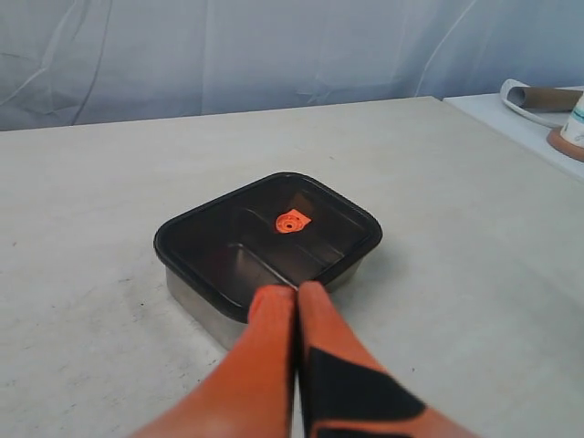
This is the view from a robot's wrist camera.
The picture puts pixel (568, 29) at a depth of 51 inches.
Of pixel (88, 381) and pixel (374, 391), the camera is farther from pixel (88, 381).
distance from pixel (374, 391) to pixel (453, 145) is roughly 35 inches
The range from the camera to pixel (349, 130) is 33 inches.
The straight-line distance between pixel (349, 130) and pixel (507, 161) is 12 inches.
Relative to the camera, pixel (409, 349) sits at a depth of 17 inches.
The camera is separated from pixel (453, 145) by 35 inches.
